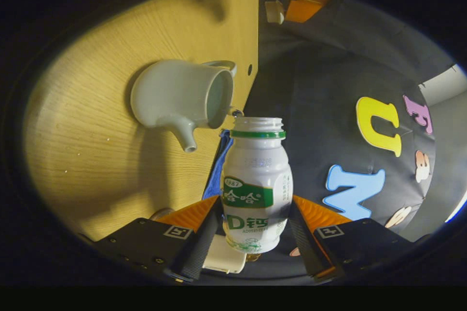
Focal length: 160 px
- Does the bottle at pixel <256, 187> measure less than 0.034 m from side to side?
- no
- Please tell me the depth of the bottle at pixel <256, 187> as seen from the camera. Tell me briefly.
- The bottle at pixel <256, 187> appears at a camera distance of 10.7 cm.
